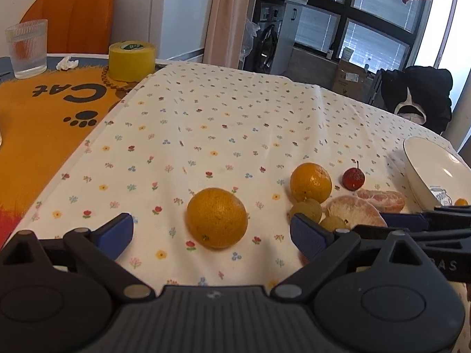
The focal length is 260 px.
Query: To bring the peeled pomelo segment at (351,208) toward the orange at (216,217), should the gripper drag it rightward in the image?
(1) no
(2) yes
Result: (1) no
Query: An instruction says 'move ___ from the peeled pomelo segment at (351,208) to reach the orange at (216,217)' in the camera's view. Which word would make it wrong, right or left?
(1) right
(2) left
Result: (1) right
